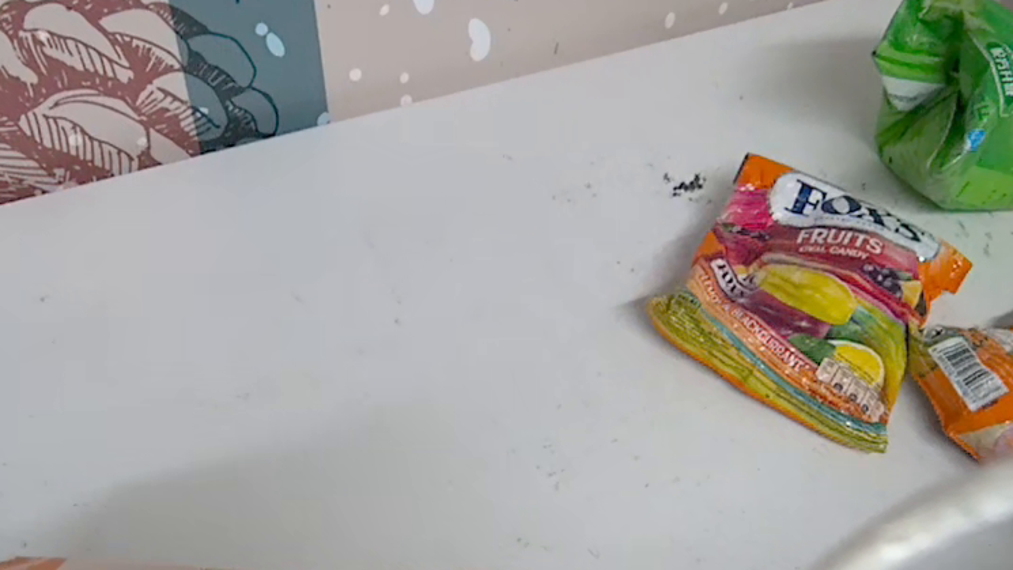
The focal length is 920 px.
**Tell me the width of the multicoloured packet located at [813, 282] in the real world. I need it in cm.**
11 cm

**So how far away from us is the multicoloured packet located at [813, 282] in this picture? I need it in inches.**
19 in

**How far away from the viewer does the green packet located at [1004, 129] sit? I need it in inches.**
20 in

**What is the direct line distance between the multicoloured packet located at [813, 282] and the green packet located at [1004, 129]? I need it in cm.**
15 cm

